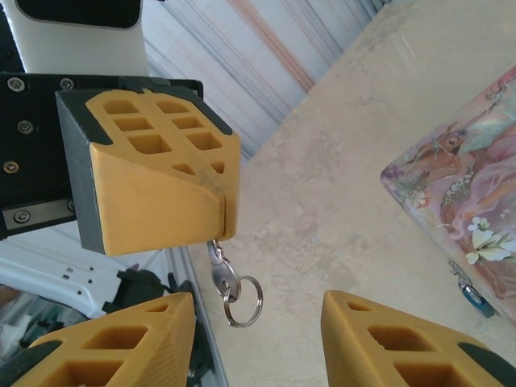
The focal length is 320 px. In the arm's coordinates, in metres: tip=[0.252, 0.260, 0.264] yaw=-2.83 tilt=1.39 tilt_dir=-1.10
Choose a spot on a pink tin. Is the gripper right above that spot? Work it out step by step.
Pink tin: pixel (459, 193)
Where the gripper would land: below the picture
Error right in the picture ≈ 0.071 m
Error up in the picture ≈ 0.138 m
Picture right, in the arm's axes = (cos(yaw), sin(yaw)) = (cos(-2.83), sin(-2.83)) = (-0.952, -0.307)
Picture up, in the arm's axes = (-sin(yaw), cos(yaw)) = (0.307, -0.952)
Move = error right × picture right + error up × picture up = 0.071 × (-0.952, -0.307) + 0.138 × (0.307, -0.952) = (-0.025, -0.153) m
Goal = tip + move = (0.252, 0.260) + (-0.025, -0.153) = (0.227, 0.107) m
Distance to move = √((-0.025)² + (-0.153)²) = 0.155 m
Lined up (within 0.02 m)? 0.155 ≥ 0.02, so no
